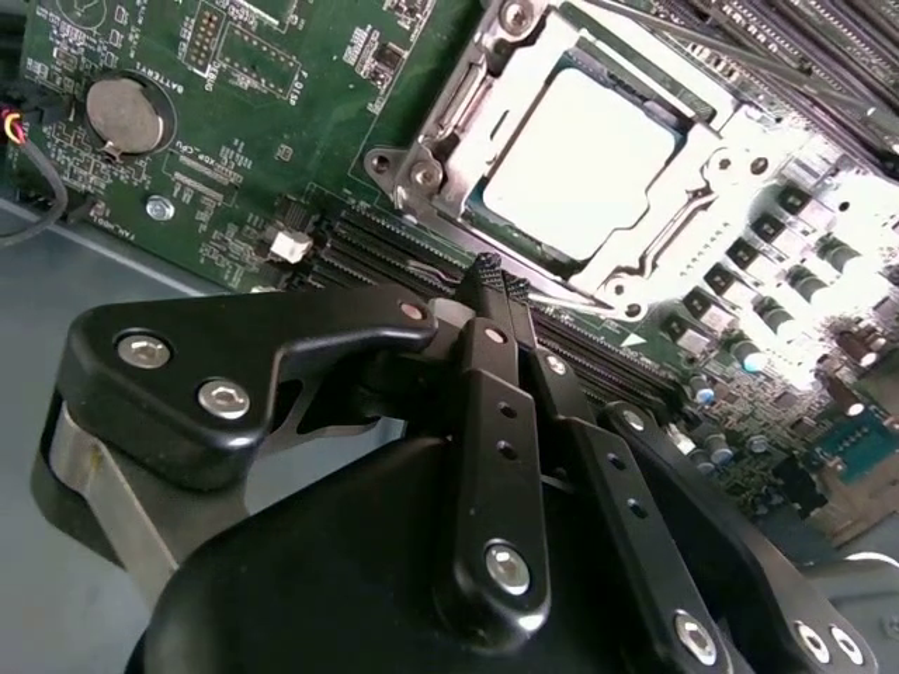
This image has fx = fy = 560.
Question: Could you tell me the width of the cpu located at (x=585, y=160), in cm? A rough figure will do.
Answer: approx. 4 cm

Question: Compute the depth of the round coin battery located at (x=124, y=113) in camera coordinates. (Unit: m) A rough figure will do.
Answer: approx. 0.15 m

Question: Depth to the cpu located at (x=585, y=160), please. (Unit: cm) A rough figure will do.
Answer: approx. 15 cm

